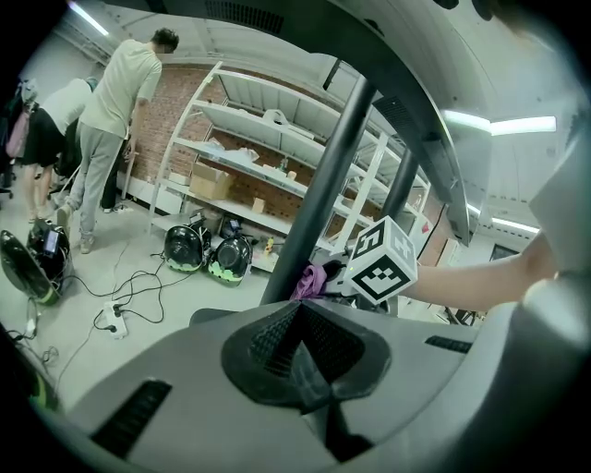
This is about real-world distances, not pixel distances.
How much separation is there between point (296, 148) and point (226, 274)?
1.45m

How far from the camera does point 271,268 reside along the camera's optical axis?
4.549 ft

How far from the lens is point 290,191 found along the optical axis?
185.2cm

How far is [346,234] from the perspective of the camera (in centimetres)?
141.9

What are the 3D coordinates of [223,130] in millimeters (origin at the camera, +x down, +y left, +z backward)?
(-1372, 1003, -1499)

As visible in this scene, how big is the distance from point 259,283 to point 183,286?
0.69 m

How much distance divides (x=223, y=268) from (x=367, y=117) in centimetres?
119.6

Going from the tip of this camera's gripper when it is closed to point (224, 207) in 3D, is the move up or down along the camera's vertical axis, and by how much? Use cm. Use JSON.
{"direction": "up", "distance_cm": 28.1}

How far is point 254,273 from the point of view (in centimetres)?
145.8

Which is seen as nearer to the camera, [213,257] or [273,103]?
[213,257]

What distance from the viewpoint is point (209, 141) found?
1.10 metres

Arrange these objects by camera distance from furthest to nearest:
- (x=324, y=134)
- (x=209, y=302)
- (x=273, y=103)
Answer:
(x=324, y=134) → (x=273, y=103) → (x=209, y=302)

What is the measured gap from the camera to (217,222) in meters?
1.33

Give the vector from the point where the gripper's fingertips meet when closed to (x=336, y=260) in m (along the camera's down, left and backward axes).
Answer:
(-0.001, -0.066, -0.145)

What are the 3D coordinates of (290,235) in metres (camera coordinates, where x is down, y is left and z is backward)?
(0.004, 0.011, -0.224)

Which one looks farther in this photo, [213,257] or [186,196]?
[186,196]

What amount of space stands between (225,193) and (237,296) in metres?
0.98

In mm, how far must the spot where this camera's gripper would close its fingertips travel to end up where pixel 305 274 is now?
120

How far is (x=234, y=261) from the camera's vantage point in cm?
103.3

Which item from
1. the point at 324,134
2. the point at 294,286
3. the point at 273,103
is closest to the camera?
the point at 294,286

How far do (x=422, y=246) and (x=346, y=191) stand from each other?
4.862 ft

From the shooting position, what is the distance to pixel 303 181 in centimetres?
188.3

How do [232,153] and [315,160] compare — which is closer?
[232,153]

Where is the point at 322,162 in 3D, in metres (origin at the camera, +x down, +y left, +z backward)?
(-0.111, -0.040, -0.205)

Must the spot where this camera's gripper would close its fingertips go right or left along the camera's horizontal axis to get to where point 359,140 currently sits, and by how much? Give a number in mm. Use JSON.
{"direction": "right", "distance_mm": 96}

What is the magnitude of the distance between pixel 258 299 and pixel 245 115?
65.06 inches

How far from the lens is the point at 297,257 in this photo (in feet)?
0.72
